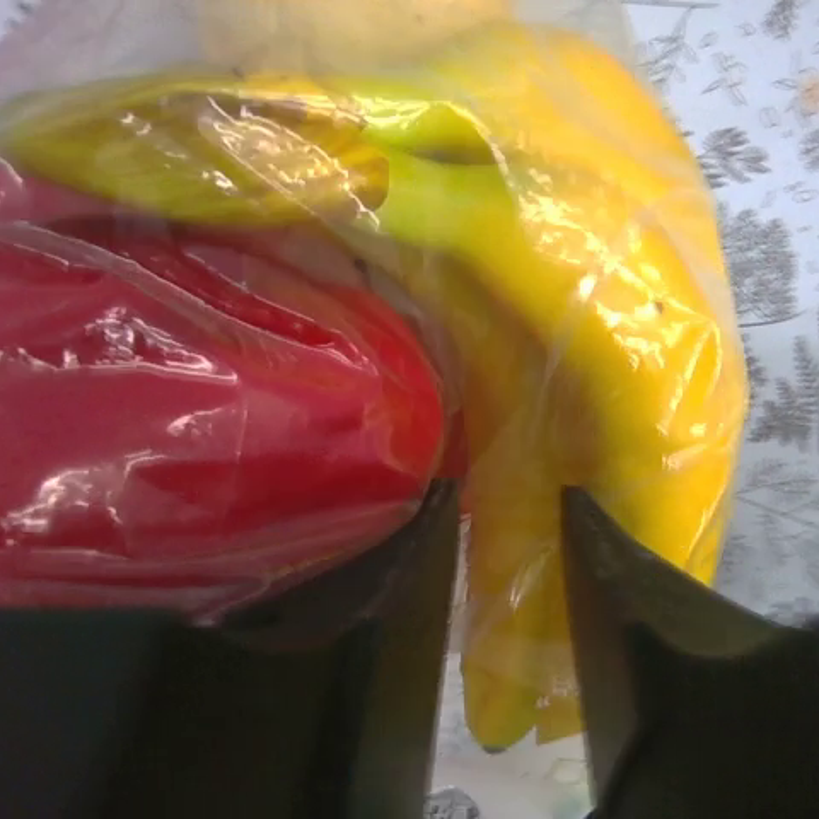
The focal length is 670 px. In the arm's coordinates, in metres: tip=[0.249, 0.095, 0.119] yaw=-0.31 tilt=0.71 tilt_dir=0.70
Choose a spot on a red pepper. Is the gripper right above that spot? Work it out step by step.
Red pepper: pixel (209, 425)
Going straight down, the gripper lands at: (391, 390)
Gap right in the picture: about -0.060 m
Gap up in the picture: about 0.000 m
Picture right, in the arm's axes = (cos(yaw), sin(yaw)) = (cos(-0.31), sin(-0.31)) = (0.952, -0.305)
Picture up, in the arm's axes = (-sin(yaw), cos(yaw)) = (0.305, 0.952)
Move = gap right * picture right + gap up * picture up = -0.060 * (0.952, -0.305) + 0.000 * (0.305, 0.952) = (-0.057, 0.018) m
Target = tip + move = (0.249, 0.095) + (-0.057, 0.018) = (0.192, 0.113) m
Distance to move = sqrt((-0.057)^2 + 0.018^2) = 0.060 m
Lined up (within 0.02 m)? 0.060 >= 0.02, so no
